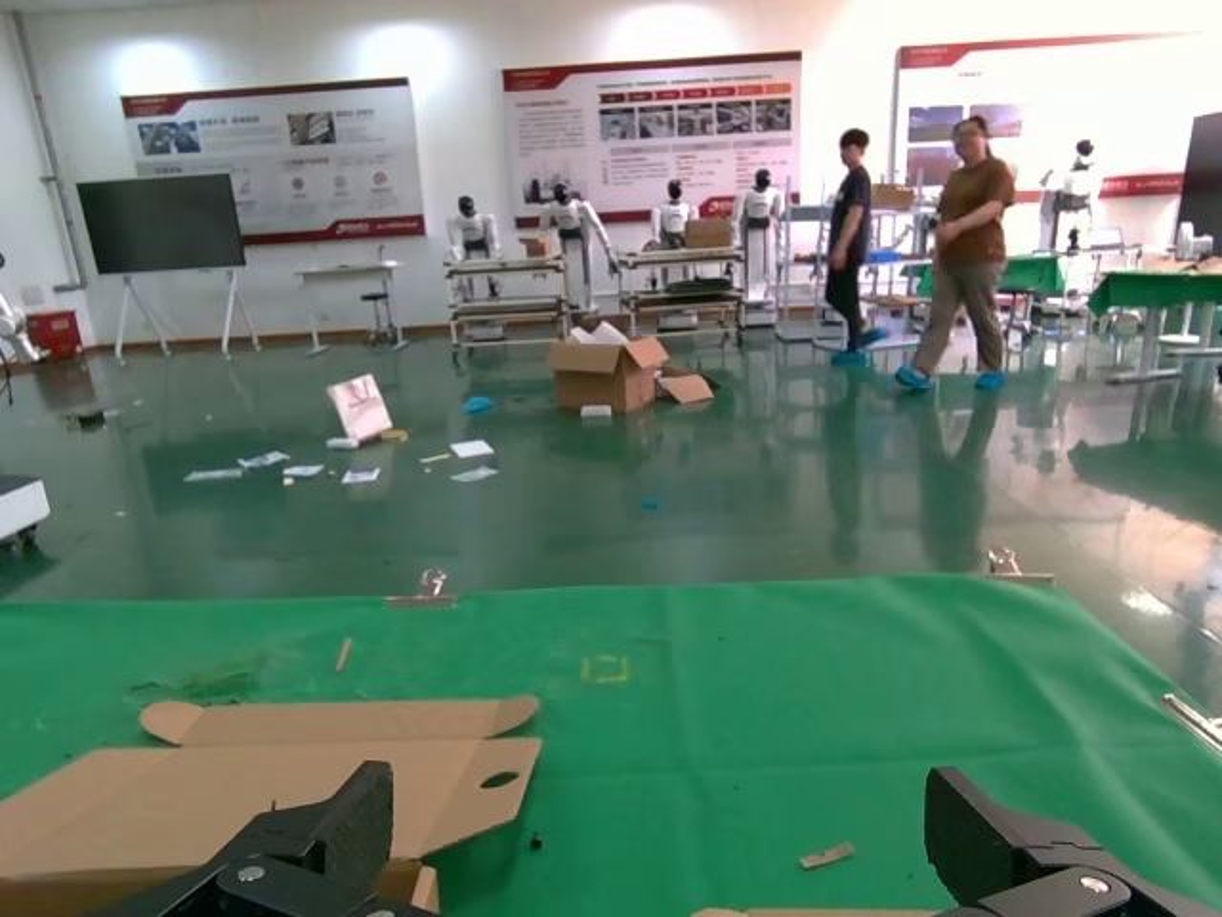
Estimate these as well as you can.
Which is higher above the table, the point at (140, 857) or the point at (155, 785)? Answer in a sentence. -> It's the point at (140, 857).
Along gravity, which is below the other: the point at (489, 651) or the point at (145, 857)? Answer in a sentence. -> The point at (489, 651) is lower.
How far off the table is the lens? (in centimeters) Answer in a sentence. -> The camera is at 33.9 cm.
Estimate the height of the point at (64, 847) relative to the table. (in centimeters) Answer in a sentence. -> It's 3.8 cm up.
